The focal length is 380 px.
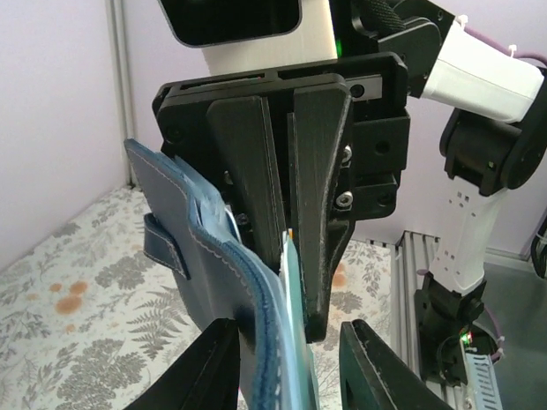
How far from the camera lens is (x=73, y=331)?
1.995 feet

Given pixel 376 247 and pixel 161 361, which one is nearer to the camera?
pixel 161 361

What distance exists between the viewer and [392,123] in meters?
0.155

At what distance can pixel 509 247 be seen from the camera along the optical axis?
0.881 m

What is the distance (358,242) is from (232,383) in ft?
2.688

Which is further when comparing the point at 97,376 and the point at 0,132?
the point at 0,132

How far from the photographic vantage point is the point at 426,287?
0.605 metres

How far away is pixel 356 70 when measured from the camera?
14.7cm

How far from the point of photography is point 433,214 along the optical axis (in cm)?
89.7

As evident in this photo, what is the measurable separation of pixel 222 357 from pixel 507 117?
396mm

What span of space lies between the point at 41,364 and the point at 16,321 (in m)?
0.105

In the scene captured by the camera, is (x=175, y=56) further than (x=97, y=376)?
Yes

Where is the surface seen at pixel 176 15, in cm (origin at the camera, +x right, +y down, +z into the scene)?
(-3.3, -6.3, 12.7)

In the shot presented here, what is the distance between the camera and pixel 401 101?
0.152 metres

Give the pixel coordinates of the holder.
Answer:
[172,204]

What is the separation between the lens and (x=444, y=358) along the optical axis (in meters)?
0.607

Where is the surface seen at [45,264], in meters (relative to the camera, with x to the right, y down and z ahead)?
(-0.430, 0.113, 0.727)

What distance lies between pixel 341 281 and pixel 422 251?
0.234 metres
